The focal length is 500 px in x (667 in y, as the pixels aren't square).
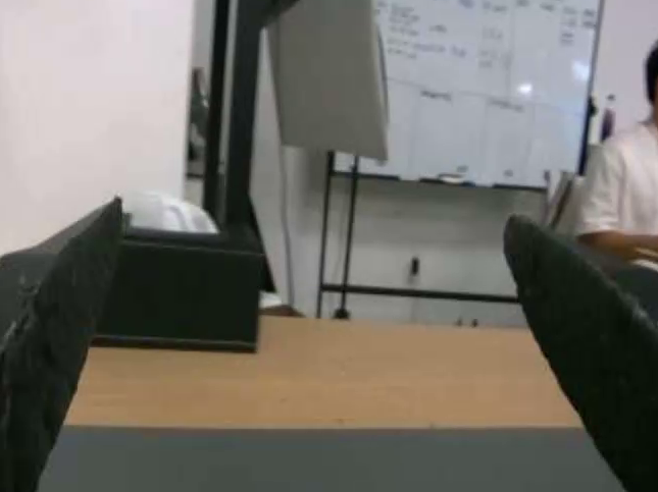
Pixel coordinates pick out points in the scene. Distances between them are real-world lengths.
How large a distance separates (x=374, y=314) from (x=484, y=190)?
2.954ft

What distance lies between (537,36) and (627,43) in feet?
2.231

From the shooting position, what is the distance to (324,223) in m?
2.688

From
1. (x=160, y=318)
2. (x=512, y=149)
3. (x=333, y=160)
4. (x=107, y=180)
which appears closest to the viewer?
(x=160, y=318)

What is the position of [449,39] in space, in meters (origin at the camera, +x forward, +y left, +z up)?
(2.827, -0.661, 0.869)

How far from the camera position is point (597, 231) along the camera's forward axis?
197.5 centimetres

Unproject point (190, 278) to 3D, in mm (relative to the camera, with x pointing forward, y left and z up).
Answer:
(522, 150, -26)

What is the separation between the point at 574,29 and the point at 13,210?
10.519 feet

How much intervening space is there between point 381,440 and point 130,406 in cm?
21.9

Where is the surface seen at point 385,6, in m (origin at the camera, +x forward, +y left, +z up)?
(2.681, -0.294, 0.967)

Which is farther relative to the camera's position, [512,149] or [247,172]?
[512,149]

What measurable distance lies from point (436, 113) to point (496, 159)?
17.78 inches

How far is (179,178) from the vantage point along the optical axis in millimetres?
629

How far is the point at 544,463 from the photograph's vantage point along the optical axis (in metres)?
0.457

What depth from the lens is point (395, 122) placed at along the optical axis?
2.817 metres

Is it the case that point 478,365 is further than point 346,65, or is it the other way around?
point 346,65

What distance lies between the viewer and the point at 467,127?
2959 mm

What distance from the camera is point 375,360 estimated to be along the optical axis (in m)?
0.602

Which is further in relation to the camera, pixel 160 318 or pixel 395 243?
pixel 395 243

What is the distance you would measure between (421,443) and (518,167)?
2.903 m

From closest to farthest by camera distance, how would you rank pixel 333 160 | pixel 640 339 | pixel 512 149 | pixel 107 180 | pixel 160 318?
1. pixel 640 339
2. pixel 160 318
3. pixel 107 180
4. pixel 333 160
5. pixel 512 149

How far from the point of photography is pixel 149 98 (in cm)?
60.2

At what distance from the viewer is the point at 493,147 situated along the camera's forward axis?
303.1 cm
